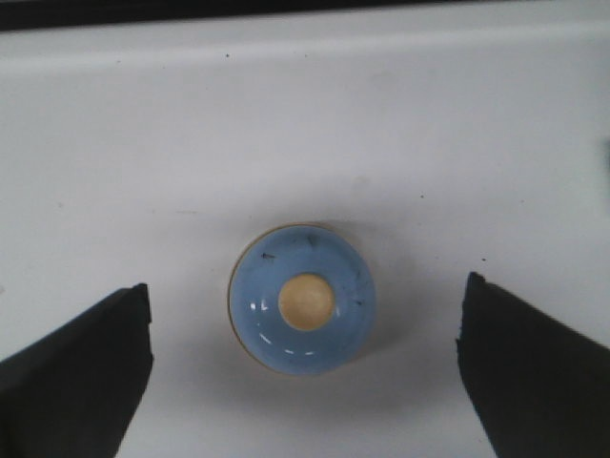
Prompt: What distance separates the surface at <302, 418> from the camera? Use centimetres. Round it. Don't use digits.
Response: Twenty centimetres

Prompt: depth of the surface at <572, 128>
Use centimetres. Round it. Don't use digits.
Response: Twenty-three centimetres

Prompt: Distance of the surface at <404, 52> from the lens? Use centimetres. Round it. Don't use digits.
Response: Twenty-three centimetres

Prompt: depth of the surface at <59, 306>
Use centimetres. Round it. Don't use digits.
Response: Twenty centimetres

